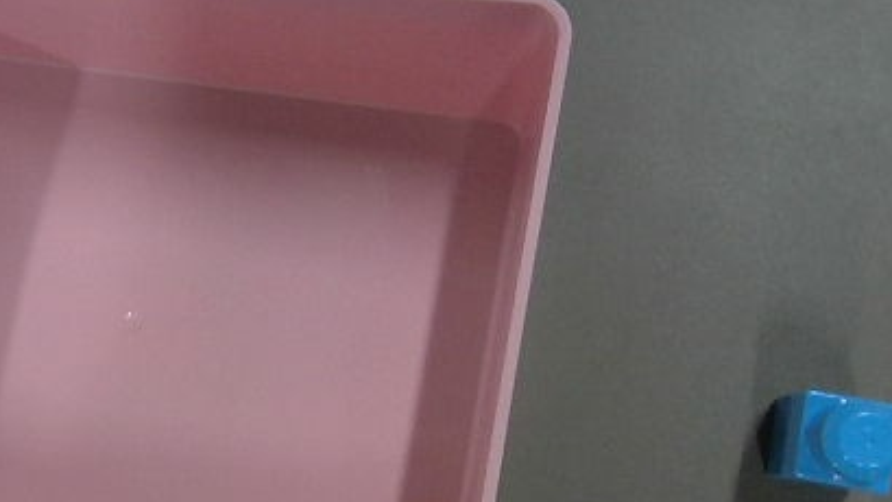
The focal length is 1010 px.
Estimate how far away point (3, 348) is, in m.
0.45
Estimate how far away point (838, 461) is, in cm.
33.4
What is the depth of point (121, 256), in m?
0.44
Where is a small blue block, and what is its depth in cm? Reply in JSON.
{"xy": [829, 441], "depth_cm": 33.6}
